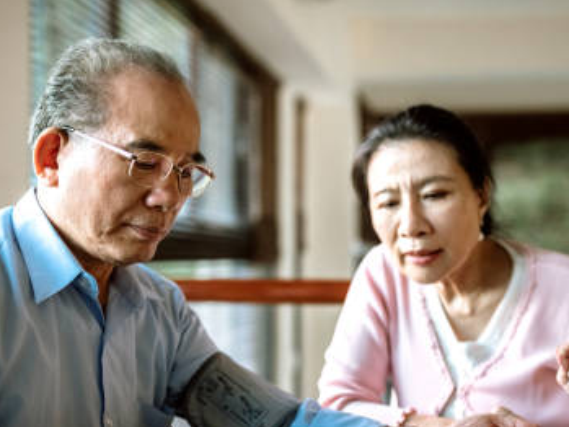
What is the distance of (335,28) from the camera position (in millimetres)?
5903

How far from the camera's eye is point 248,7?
4.26 meters

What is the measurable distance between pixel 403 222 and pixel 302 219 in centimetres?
519

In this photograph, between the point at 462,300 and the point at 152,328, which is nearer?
the point at 152,328

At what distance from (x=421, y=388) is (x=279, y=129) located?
4541 millimetres

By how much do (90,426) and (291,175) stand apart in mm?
5303

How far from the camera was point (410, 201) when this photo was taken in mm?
1554

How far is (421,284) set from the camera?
1.61 meters

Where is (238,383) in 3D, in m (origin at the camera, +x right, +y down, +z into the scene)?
(-0.07, 0.25, 1.27)

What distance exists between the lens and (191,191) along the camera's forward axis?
117 cm

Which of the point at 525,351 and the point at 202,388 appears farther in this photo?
the point at 525,351

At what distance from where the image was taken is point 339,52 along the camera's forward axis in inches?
240

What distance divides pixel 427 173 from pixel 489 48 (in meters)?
5.16

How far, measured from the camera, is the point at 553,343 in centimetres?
152

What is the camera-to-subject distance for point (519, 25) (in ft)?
21.0

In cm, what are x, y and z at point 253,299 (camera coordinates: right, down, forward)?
(-9, 24, 239)

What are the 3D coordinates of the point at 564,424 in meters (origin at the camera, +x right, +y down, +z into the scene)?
(0.50, 0.37, 1.49)

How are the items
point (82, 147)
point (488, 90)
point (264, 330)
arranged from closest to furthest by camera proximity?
point (82, 147) → point (264, 330) → point (488, 90)

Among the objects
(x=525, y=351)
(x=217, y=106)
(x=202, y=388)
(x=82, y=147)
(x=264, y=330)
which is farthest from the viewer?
(x=264, y=330)

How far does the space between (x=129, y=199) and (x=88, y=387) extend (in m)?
0.24

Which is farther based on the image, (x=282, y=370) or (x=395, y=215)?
(x=282, y=370)

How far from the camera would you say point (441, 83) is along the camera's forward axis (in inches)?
276

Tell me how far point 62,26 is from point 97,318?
6.12ft
